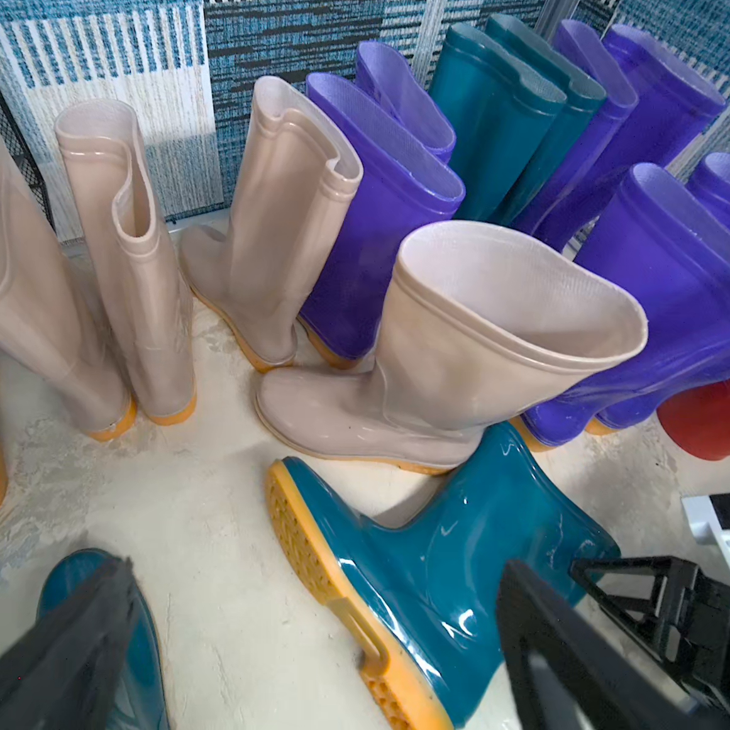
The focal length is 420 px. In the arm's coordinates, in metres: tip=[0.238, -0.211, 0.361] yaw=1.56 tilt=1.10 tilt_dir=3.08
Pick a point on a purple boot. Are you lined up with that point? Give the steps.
Purple boot: pixel (410, 191)
Where the gripper would land if it went straight down: (279, 648)
Offset right in the picture: about 0.077 m
Offset up in the picture: about 0.254 m
Picture right, in the arm's axes = (cos(yaw), sin(yaw)) = (cos(1.56), sin(1.56)) = (0.011, 1.000)
Picture up, in the arm's axes = (-sin(yaw), cos(yaw)) = (-1.000, 0.011)
Move = offset right * picture right + offset up * picture up = 0.077 * (0.011, 1.000) + 0.254 * (-1.000, 0.011) = (-0.253, 0.080) m
Goal = tip + move = (0.238, -0.211) + (-0.253, 0.080) = (-0.015, -0.131) m
Length of the move = sqrt((-0.253)^2 + 0.080^2) = 0.265 m
Lined up (within 0.02 m)? 0.265 >= 0.02, so no
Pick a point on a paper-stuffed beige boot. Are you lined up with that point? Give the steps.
Paper-stuffed beige boot: pixel (251, 270)
Where the gripper would land if it went straight down: (279, 648)
Offset right in the picture: about -0.049 m
Offset up in the picture: about 0.311 m
Picture right, in the arm's axes = (cos(yaw), sin(yaw)) = (cos(1.56), sin(1.56)) = (0.011, 1.000)
Picture up, in the arm's axes = (-sin(yaw), cos(yaw)) = (-1.000, 0.011)
Move = offset right * picture right + offset up * picture up = -0.049 * (0.011, 1.000) + 0.311 * (-1.000, 0.011) = (-0.312, -0.046) m
Goal = tip + move = (0.238, -0.211) + (-0.312, -0.046) = (-0.074, -0.257) m
Length of the move = sqrt((-0.312)^2 + (-0.046)^2) = 0.315 m
Lined up (within 0.02 m)? 0.315 >= 0.02, so no
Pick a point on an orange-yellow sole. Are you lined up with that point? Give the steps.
Orange-yellow sole: pixel (407, 700)
Where the gripper would land if it went straight down: (279, 648)
Offset right in the picture: about 0.099 m
Offset up in the picture: about -0.033 m
Picture right, in the arm's axes = (cos(yaw), sin(yaw)) = (cos(1.56), sin(1.56)) = (0.011, 1.000)
Picture up, in the arm's axes = (-sin(yaw), cos(yaw)) = (-1.000, 0.011)
Move = offset right * picture right + offset up * picture up = 0.099 * (0.011, 1.000) + (-0.033) * (-1.000, 0.011) = (0.034, 0.099) m
Goal = tip + move = (0.238, -0.211) + (0.034, 0.099) = (0.272, -0.112) m
Length of the move = sqrt(0.034^2 + 0.099^2) = 0.105 m
Lined up (within 0.02 m)? 0.105 >= 0.02, so no
